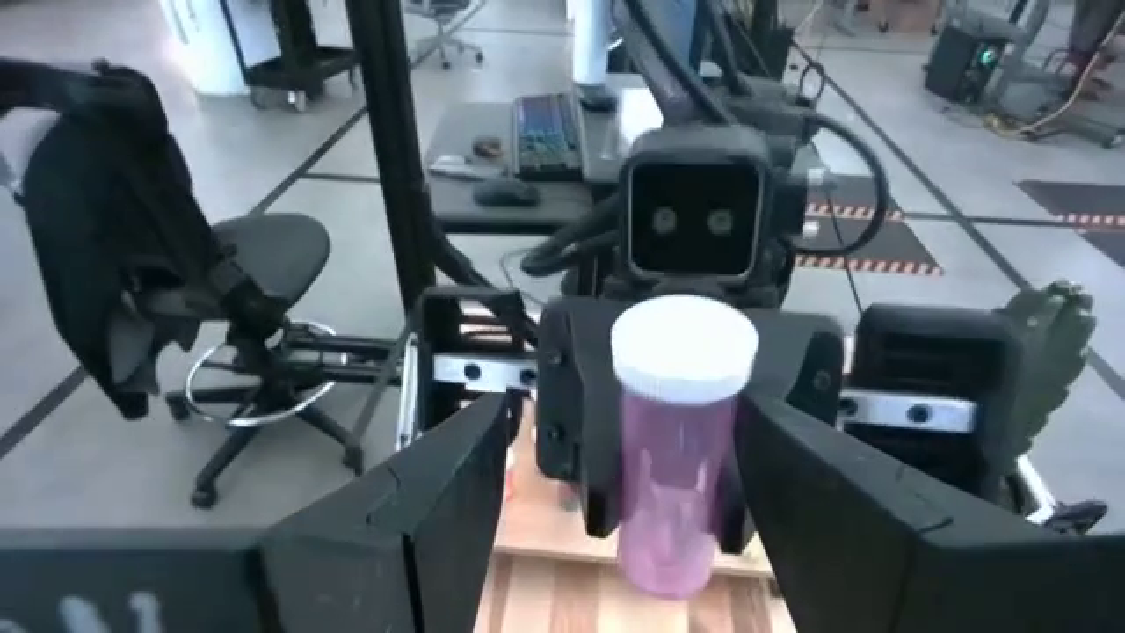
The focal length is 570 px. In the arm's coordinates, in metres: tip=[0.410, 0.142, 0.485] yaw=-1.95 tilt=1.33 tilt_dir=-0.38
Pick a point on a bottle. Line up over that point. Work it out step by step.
Bottle: at (677, 438)
Going straight down, the gripper lands at: (625, 417)
Offset right in the picture: about 0.008 m
Offset up in the picture: about -0.010 m
Picture right, in the arm's axes = (cos(yaw), sin(yaw)) = (cos(-1.95), sin(-1.95)) = (-0.370, -0.929)
Picture up, in the arm's axes = (-sin(yaw), cos(yaw)) = (0.929, -0.370)
Move = offset right * picture right + offset up * picture up = 0.008 * (-0.370, -0.929) + (-0.010) * (0.929, -0.370) = (-0.012, -0.004) m
Goal = tip + move = (0.410, 0.142) + (-0.012, -0.004) = (0.398, 0.138) m
Length of the move = sqrt((-0.012)^2 + (-0.004)^2) = 0.013 m
Lined up before moving (within 0.02 m)? 0.013 < 0.02, so yes
